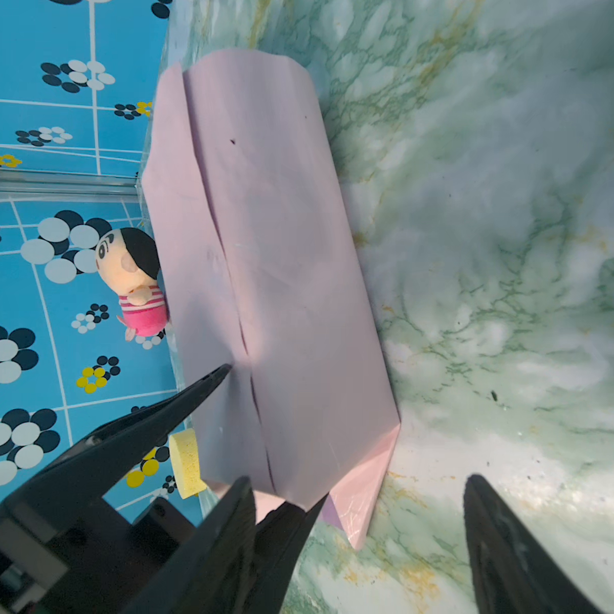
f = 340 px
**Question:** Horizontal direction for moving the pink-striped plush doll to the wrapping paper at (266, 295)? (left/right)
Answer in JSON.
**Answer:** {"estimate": "right"}

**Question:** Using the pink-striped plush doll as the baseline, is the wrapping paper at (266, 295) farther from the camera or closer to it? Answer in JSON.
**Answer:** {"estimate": "closer"}

